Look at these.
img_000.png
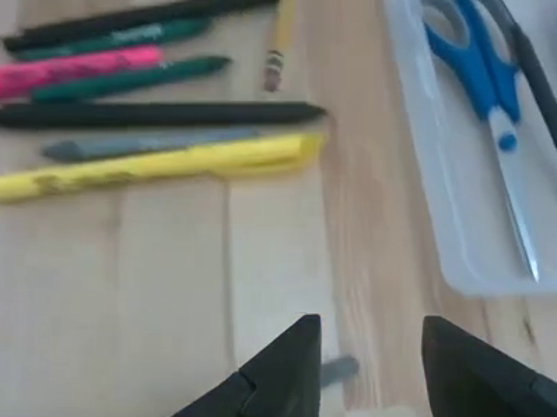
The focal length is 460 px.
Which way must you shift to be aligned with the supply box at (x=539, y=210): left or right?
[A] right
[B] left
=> [A] right
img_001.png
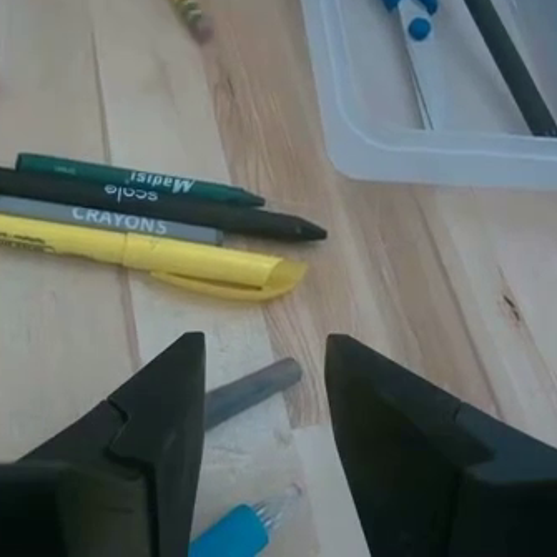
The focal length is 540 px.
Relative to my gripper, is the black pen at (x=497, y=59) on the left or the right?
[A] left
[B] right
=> [B] right
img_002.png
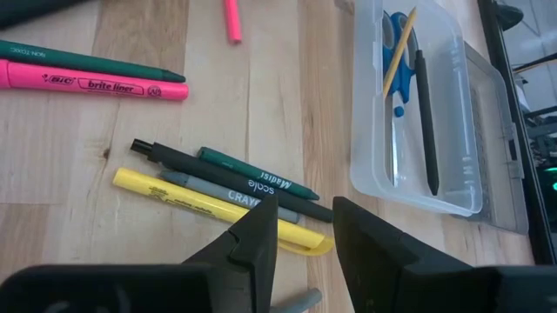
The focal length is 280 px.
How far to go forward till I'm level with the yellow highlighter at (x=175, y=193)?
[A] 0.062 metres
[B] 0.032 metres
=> [B] 0.032 metres
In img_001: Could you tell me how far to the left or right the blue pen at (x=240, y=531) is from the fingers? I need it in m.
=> left by 0.004 metres
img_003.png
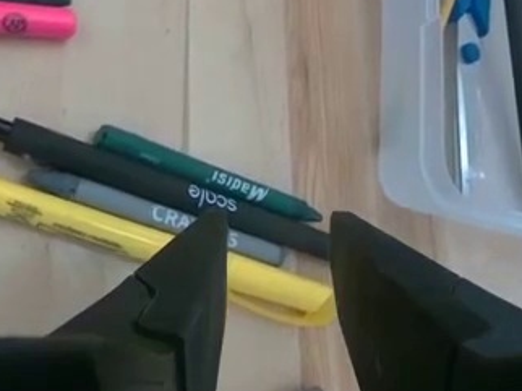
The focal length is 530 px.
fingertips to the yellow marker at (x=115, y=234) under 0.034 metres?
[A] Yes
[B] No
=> [B] No
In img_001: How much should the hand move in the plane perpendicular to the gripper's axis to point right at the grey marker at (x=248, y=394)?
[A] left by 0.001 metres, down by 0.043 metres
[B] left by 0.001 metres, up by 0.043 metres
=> [A] left by 0.001 metres, down by 0.043 metres
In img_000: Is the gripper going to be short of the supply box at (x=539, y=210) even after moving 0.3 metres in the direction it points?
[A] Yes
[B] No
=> [B] No
